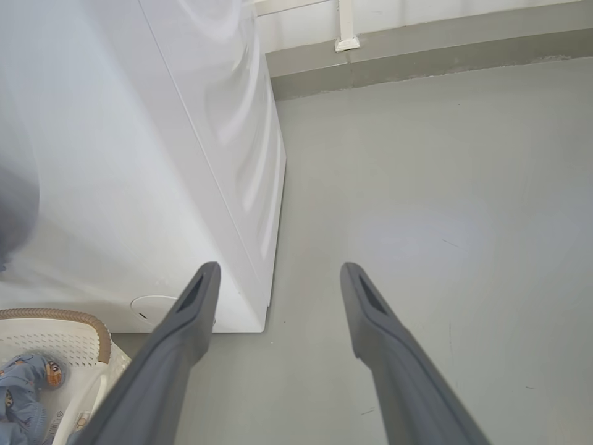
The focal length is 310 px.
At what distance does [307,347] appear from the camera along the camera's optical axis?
0.409 m

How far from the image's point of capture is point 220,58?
302 mm

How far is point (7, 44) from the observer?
141 mm

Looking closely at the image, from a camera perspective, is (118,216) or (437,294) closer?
(118,216)

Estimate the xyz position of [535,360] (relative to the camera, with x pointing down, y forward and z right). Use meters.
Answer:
(0.156, 0.361, 0.272)

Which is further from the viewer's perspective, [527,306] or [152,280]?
[527,306]

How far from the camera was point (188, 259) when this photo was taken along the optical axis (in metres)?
0.281

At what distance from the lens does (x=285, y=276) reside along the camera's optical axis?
1.594 ft

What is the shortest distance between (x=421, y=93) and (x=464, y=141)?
21.7 centimetres

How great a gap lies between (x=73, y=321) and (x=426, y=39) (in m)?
0.990

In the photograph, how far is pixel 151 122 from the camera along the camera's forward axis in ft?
0.598

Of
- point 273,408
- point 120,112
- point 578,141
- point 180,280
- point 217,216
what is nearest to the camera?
point 120,112

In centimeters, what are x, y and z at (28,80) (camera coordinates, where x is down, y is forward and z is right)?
(-8.1, 15.6, -15.3)

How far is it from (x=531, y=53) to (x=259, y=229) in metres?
0.853

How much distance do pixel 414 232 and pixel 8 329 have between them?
0.599 m

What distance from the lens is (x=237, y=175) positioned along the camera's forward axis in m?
0.336

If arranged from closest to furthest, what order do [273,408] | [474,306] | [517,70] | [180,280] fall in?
[180,280] → [273,408] → [474,306] → [517,70]

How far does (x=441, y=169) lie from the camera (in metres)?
0.589

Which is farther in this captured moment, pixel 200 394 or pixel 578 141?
pixel 578 141

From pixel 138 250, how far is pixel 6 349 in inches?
12.86

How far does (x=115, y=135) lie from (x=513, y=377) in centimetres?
45.5

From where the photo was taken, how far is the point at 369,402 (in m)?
0.356

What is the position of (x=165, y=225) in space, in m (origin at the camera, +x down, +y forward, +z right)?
(0.002, 0.245, -0.108)
